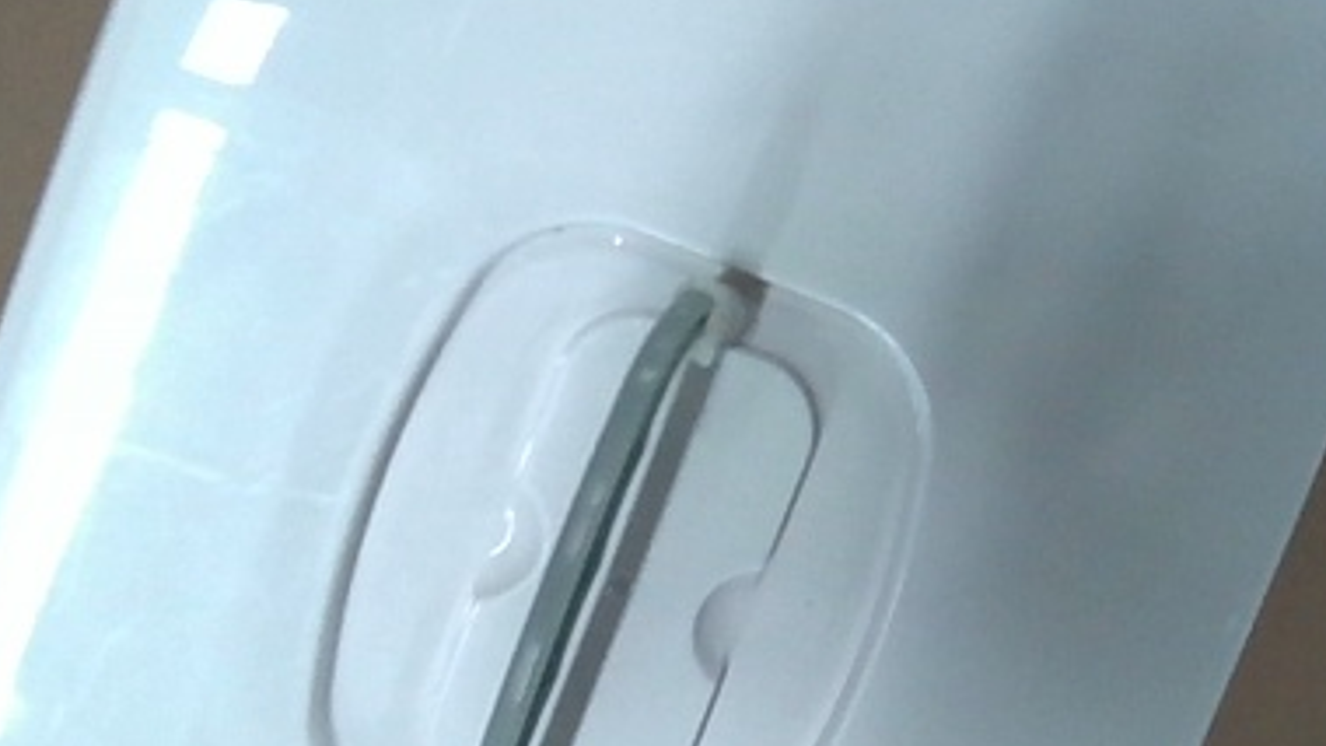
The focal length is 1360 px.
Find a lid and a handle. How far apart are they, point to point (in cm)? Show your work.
Lid: pixel (1044, 271), depth ≈ 26.5 cm
Handle: pixel (568, 586), depth ≈ 25.3 cm
Gap across the image ≈ 10.9 cm
Depth gap = 26.5 - 25.3 = 1.2 cm
Straight-line distance = sqrt(gap across the image^2 + depth gap^2) = sqrt(10.9^2 + 1.2^2) = 11.0 cm
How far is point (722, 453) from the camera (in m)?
0.259
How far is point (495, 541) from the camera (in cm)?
25.7
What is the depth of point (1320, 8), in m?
0.264
